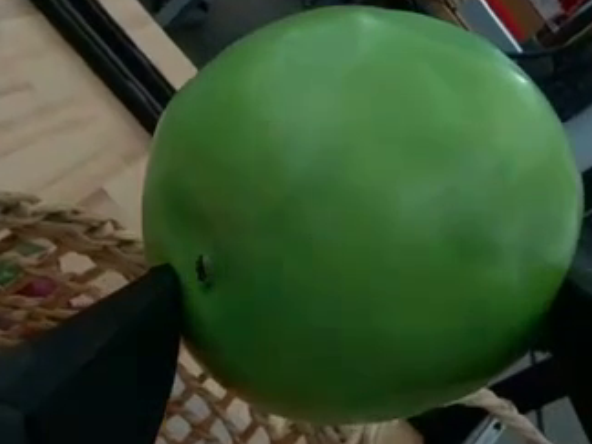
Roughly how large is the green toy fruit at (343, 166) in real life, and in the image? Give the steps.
Physical size: about 6.8 cm
Edge pixels: (278, 23), (450, 398)
Size in pixels = sqrt((450 - 278)^2 + (398 - 23)^2) = 413 px
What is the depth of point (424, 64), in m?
0.091
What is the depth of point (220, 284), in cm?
9.2
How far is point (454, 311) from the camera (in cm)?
8.8
